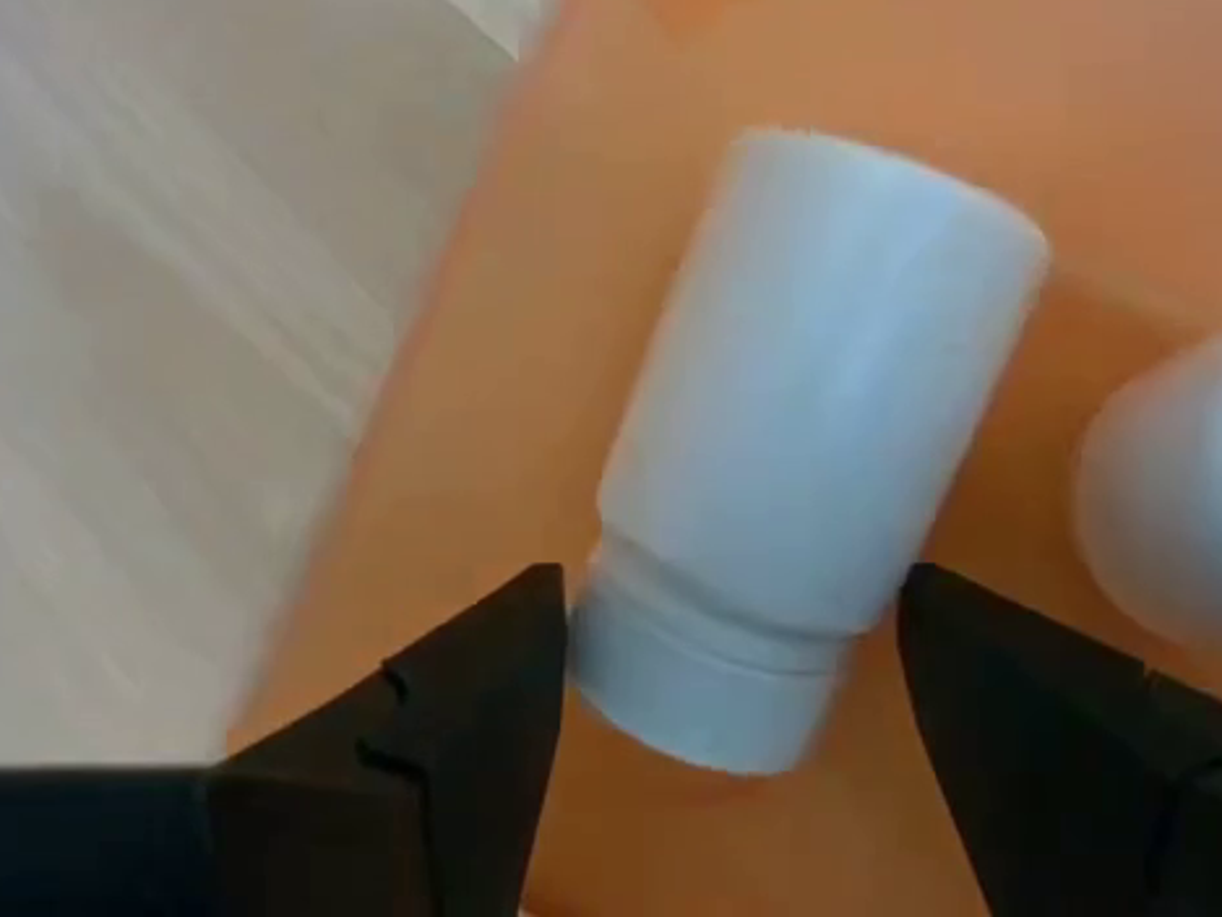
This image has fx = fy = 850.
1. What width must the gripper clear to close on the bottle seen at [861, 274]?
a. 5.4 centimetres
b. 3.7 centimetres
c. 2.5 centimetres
b
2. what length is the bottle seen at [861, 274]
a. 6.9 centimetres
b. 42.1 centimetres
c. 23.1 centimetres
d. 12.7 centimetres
a
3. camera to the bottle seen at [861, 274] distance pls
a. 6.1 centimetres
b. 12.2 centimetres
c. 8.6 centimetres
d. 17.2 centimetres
c
